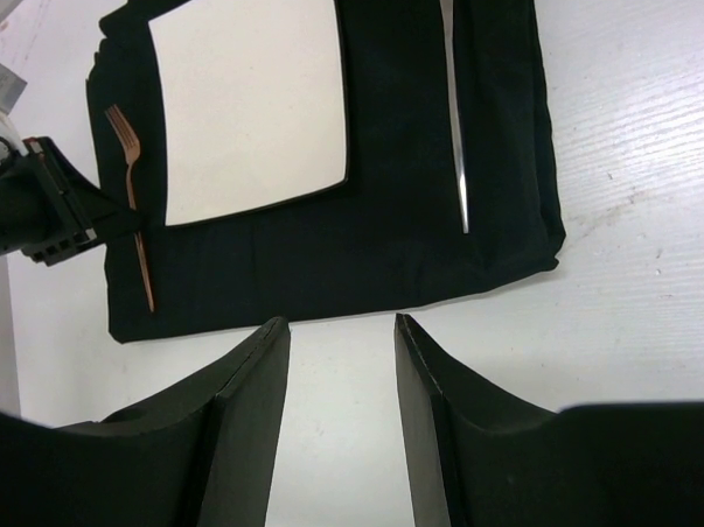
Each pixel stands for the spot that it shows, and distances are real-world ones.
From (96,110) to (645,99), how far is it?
1.806ft

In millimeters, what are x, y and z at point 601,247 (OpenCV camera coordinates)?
(149, -9, 271)

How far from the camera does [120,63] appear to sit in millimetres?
500

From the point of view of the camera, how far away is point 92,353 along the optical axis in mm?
572

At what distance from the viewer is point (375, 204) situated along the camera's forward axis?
1.101ft

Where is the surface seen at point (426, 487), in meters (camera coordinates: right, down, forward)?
(0.013, 0.039, 0.079)

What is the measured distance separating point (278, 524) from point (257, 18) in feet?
1.455

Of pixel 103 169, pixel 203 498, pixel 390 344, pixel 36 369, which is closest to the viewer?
pixel 203 498

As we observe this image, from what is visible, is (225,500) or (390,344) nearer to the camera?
(225,500)

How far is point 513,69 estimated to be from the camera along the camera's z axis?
270mm

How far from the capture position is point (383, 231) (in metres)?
0.332

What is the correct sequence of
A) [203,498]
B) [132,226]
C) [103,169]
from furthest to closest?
[103,169] > [132,226] > [203,498]

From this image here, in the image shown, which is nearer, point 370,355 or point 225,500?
point 225,500

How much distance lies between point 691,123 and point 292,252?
0.901 ft

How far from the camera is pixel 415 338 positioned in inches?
4.66

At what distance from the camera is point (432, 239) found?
0.310 metres

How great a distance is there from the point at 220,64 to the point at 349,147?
16.8 centimetres

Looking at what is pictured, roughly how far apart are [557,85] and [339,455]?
31.5 cm

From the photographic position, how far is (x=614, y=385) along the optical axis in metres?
0.269

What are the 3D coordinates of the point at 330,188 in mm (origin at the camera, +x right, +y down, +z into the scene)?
(-16, -56, 345)

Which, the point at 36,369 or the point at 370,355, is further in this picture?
the point at 36,369

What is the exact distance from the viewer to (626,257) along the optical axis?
26.4 cm

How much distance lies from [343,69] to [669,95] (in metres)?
0.209
